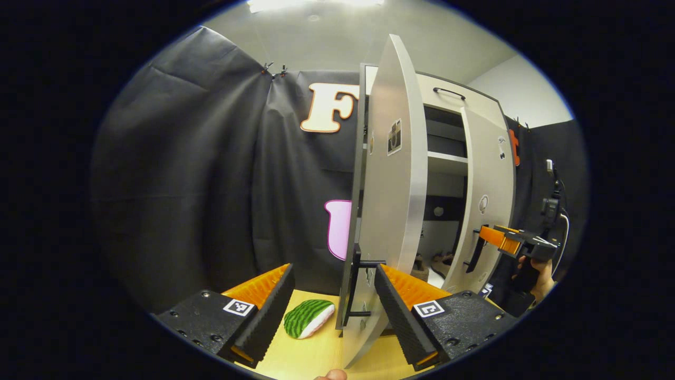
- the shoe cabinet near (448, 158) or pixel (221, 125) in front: the shoe cabinet near (448, 158)
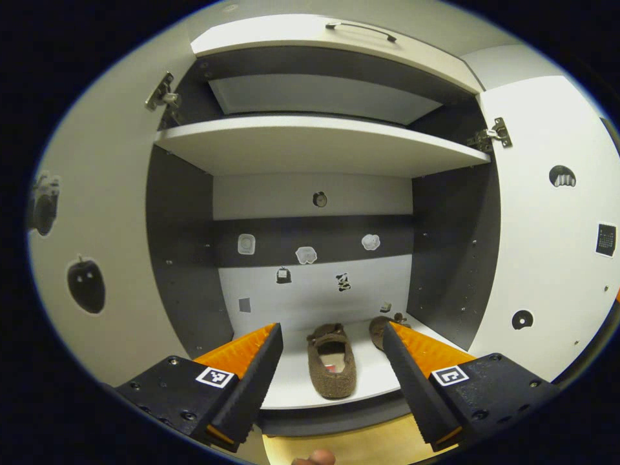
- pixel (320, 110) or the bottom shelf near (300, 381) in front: the bottom shelf near (300, 381)
